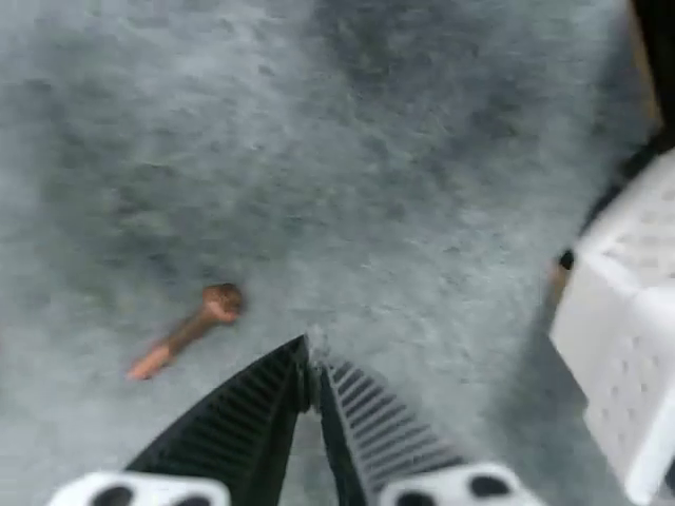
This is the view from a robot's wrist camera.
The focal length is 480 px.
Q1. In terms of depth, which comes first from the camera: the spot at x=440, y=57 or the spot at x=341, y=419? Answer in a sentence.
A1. Of the spot at x=440, y=57 and the spot at x=341, y=419, the lower depth value goes to the spot at x=341, y=419.

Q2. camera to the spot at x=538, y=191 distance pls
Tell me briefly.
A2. The camera depth at the spot at x=538, y=191 is 0.197 m.

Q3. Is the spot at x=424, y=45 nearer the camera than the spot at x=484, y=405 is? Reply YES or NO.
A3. YES

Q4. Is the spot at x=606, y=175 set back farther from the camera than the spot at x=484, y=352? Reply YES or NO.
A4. NO

